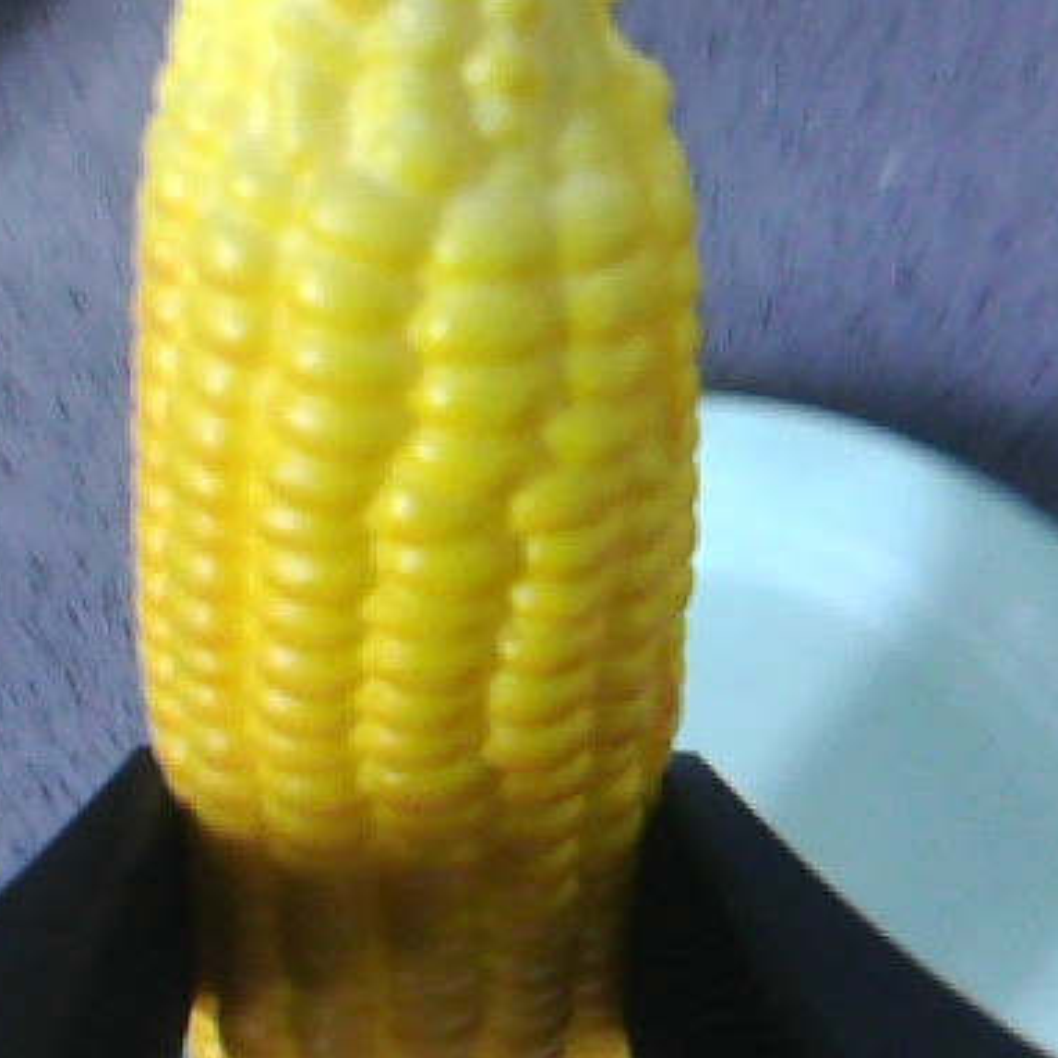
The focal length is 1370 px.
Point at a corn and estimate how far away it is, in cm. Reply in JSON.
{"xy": [414, 303], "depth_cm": 7.6}
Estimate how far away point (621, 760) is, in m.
0.10
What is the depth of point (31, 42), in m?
0.35
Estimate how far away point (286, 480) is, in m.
0.08
